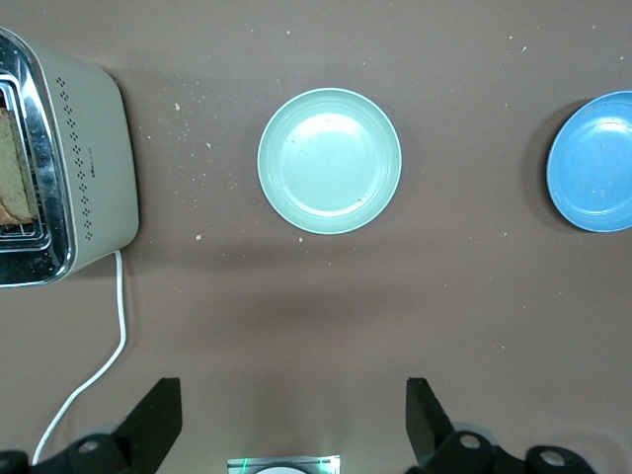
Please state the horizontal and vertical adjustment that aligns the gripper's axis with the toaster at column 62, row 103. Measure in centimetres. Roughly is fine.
That's 25 cm to the left and 18 cm up.

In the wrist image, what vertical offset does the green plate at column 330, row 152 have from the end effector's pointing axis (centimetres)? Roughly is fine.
Shift 15 cm up to line up.

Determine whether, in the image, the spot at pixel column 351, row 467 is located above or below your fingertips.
In the image, the spot at pixel column 351, row 467 is below the fingertips.

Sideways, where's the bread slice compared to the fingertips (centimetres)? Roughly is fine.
About 28 cm to the left, I think.

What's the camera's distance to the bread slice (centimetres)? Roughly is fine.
The camera is 36 cm from the bread slice.

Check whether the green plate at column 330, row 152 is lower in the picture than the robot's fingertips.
No.

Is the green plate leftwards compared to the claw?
No

